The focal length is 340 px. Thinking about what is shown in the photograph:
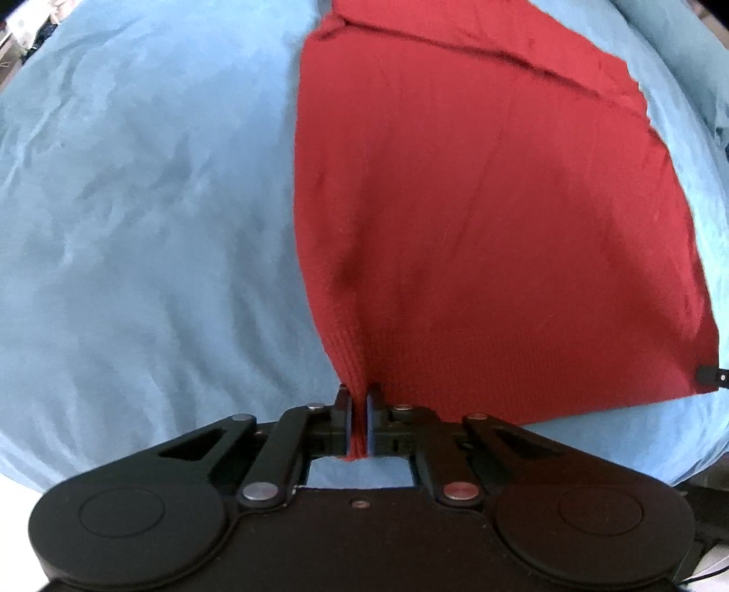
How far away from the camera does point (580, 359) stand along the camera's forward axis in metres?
0.191

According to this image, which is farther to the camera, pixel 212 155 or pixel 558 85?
pixel 558 85

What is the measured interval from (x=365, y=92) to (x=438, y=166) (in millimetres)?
81

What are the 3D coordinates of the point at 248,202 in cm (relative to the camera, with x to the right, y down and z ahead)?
(-6.8, -6.9, 18.1)

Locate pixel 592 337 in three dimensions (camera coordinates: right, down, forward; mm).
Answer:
(158, 13, 195)

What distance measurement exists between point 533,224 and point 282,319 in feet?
0.566

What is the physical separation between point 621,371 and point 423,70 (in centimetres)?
28.0

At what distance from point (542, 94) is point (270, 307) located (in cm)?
30.3

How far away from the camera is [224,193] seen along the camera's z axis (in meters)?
0.181

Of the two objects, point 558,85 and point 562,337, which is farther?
point 558,85

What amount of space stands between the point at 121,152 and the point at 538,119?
33.0cm

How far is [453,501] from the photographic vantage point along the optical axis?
0.189 ft

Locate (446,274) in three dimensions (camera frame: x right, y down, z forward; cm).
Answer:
(4.7, -2.6, 18.9)

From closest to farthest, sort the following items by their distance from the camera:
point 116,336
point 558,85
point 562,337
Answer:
point 116,336
point 562,337
point 558,85

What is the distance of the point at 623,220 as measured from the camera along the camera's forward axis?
0.215 metres

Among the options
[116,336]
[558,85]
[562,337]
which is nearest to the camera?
[116,336]

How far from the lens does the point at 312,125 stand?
0.195m

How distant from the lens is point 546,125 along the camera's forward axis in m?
0.221

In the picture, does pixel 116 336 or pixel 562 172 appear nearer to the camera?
pixel 116 336

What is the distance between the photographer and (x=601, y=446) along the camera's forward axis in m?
0.184

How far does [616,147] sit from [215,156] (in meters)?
0.358

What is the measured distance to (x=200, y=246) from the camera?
0.173 meters

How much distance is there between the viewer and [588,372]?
0.627 feet
